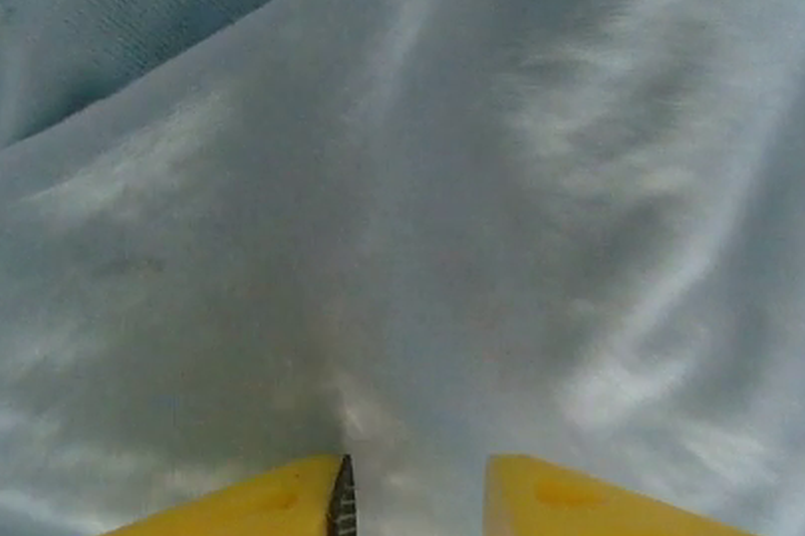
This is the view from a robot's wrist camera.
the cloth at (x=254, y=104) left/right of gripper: left
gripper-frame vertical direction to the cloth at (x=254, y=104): up
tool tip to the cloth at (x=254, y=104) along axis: 2 cm
